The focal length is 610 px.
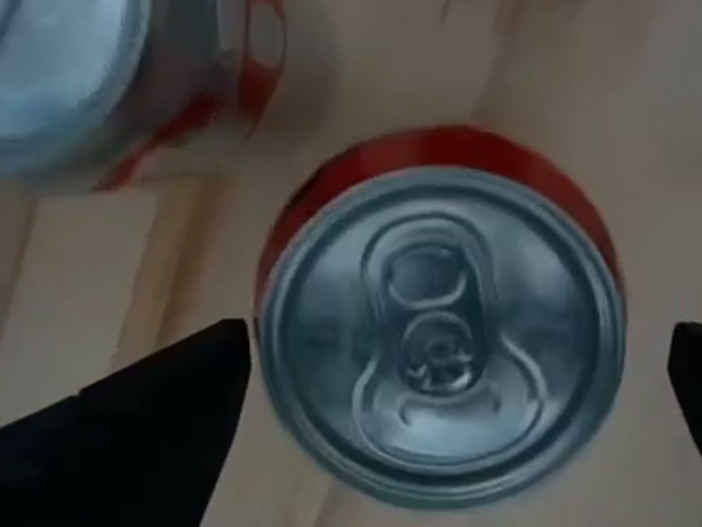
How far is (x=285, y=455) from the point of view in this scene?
230mm

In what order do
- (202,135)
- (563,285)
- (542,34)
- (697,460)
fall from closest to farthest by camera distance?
(563,285) → (202,135) → (542,34) → (697,460)

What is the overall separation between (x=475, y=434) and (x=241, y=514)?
16.6 cm

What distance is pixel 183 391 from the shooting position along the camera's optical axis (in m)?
0.084

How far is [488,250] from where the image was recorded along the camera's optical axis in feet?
0.307

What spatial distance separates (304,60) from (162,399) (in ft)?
0.489

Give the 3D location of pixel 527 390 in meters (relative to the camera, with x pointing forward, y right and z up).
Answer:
(0.097, 0.029, -0.021)

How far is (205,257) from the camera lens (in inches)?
8.64

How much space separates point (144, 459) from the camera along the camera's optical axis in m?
0.076

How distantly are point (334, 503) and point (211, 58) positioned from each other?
182 millimetres

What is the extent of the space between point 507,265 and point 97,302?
17.7cm

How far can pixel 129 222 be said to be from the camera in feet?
0.723

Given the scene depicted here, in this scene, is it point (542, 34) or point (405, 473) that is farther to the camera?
point (542, 34)

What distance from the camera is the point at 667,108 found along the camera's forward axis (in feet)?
0.619

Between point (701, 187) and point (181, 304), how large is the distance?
0.186 metres

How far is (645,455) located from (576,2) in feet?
0.529

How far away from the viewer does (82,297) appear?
0.228 metres

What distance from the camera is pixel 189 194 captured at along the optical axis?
216mm

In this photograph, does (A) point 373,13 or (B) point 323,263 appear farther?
(A) point 373,13

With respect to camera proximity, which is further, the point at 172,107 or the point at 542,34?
the point at 542,34

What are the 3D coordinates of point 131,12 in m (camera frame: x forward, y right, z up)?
(0.089, -0.031, 0.036)

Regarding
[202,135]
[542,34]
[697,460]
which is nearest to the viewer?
[202,135]

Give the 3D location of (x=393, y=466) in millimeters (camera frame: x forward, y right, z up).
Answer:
(102, 7, -34)
